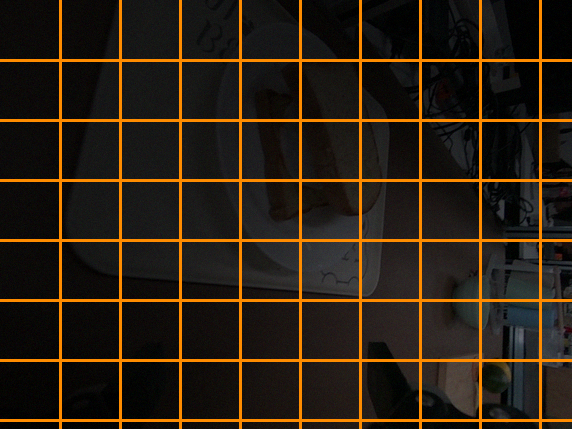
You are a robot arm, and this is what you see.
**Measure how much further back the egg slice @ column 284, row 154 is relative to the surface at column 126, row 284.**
0.090 m

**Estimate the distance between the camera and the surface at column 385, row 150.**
0.510 m

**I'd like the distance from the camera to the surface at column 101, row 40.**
0.212 m

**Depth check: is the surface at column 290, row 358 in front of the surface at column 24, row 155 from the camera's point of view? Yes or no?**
No

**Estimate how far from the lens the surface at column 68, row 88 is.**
0.198 m

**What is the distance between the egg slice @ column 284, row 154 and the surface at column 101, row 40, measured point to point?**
0.158 m

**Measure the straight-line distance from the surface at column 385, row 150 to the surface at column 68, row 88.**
0.413 m

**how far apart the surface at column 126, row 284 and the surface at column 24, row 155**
0.092 m

